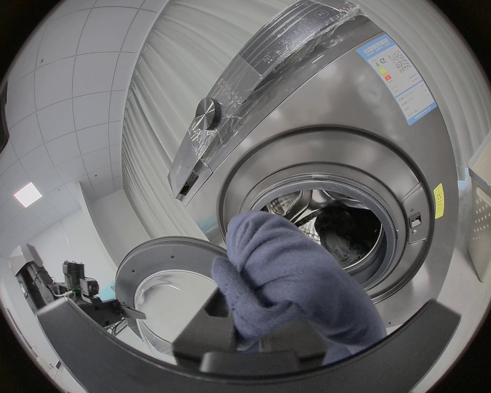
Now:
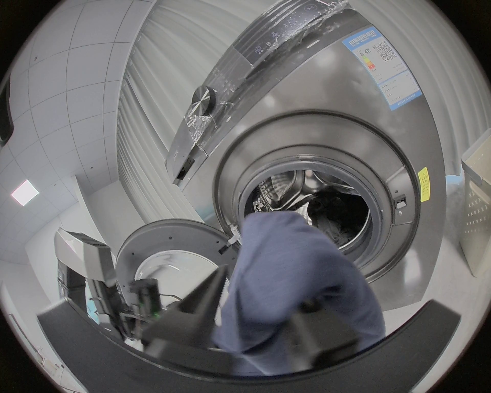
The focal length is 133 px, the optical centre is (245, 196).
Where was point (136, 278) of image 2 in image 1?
[136, 296]
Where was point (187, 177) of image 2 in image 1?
[190, 193]
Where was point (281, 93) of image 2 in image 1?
[290, 108]
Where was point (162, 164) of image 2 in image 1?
[166, 177]
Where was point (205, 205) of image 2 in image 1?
[209, 222]
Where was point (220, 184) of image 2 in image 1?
[225, 202]
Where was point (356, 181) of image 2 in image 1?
[372, 201]
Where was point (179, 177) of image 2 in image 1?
[182, 192]
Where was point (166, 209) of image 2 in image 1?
[169, 221]
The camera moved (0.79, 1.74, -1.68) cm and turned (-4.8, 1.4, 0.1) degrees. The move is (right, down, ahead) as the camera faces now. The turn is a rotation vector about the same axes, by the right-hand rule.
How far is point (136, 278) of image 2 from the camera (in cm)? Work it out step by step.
Match in image 1: (136, 296)
Lens distortion: too large to triangulate
Depth by eye ≈ 27.8 cm
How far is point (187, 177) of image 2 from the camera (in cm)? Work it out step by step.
Match in image 1: (190, 193)
Lens distortion: small
Without the rotation = (190, 193) rotated by (4.8, -1.4, -0.1) degrees = (186, 182)
Parallax in y = 182 − 177 = 5 px, too small to triangulate
Depth by eye ≈ 36.5 cm
